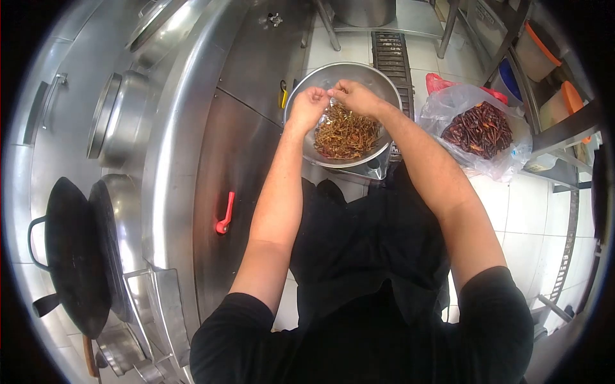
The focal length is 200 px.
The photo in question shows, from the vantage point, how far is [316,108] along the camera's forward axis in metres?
0.413

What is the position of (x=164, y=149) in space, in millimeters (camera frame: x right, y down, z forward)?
(-225, -71, 247)

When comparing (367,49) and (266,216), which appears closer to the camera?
(266,216)

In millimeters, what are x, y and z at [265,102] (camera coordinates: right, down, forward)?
(-126, -284, 551)

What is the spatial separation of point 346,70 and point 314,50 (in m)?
0.712

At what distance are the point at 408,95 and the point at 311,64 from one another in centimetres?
58.1

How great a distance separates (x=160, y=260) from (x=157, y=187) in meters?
0.120

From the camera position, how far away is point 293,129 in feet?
1.314

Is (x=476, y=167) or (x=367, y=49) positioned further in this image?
(x=367, y=49)

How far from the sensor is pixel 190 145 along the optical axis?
28.3 centimetres

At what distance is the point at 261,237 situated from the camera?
14.24 inches

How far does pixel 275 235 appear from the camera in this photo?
368mm

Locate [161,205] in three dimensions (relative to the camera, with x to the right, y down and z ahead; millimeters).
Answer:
(-226, 17, 247)

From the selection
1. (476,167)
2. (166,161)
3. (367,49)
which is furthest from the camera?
(367,49)

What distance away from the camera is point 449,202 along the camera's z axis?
0.257 m

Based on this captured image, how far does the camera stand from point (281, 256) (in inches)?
14.01

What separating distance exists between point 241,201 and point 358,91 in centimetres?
37.0

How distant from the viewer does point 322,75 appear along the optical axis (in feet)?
1.701

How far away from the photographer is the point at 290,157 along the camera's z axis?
397 millimetres

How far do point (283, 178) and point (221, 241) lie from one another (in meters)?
0.198

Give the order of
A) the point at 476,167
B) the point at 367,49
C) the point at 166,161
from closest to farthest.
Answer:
1. the point at 166,161
2. the point at 476,167
3. the point at 367,49

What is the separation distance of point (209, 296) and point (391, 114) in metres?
0.547
